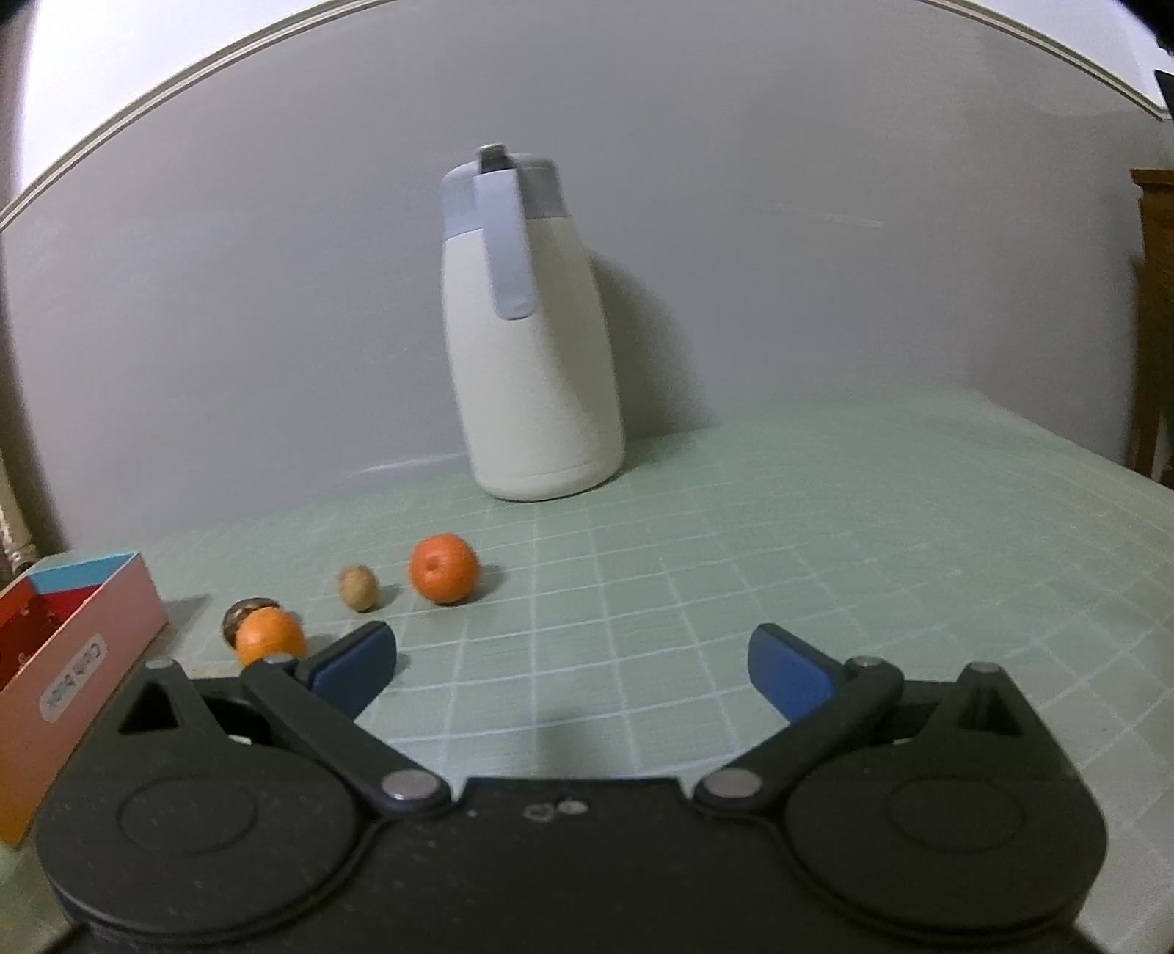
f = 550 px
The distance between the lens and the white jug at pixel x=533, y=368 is 36.4 centimetres.
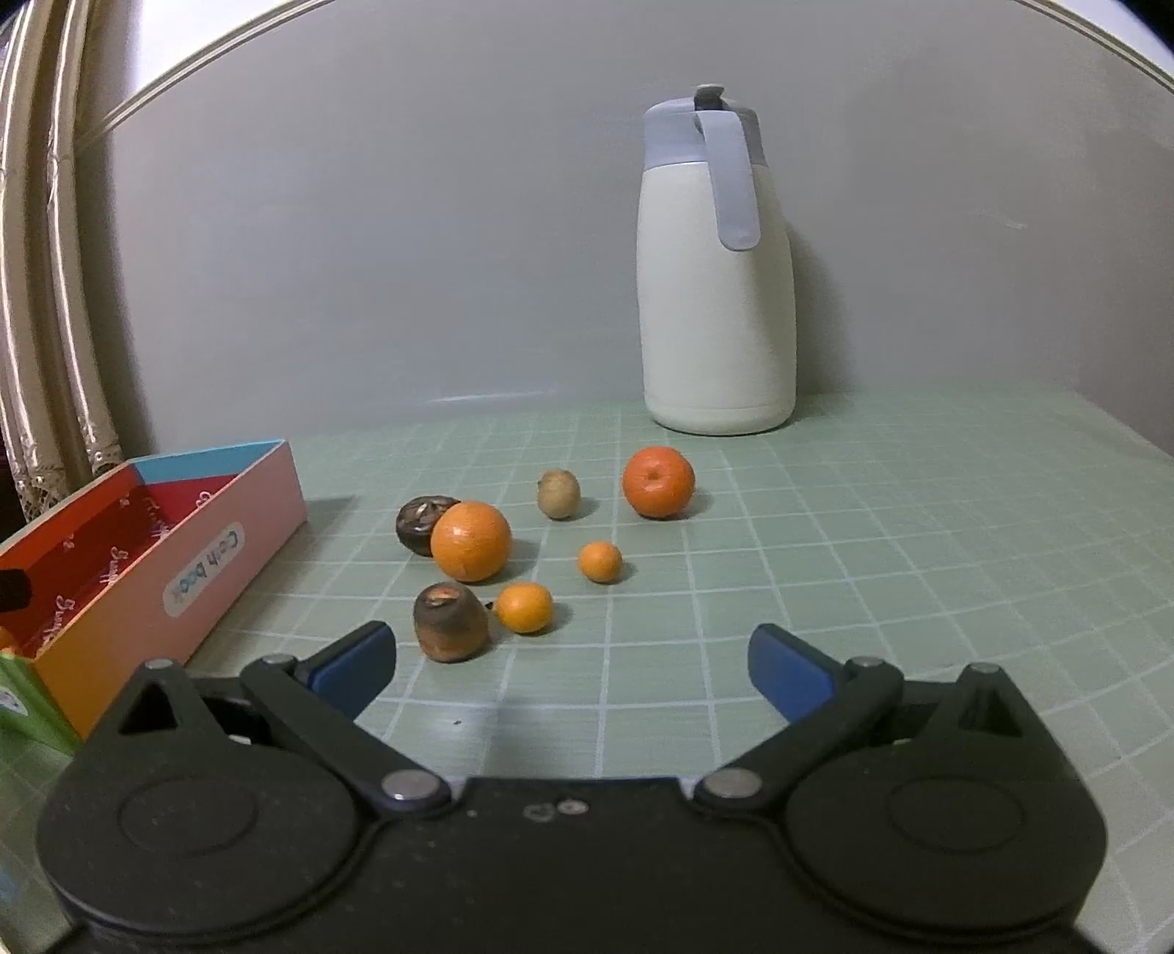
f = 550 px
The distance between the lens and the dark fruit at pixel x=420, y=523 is 27.0 centimetres.
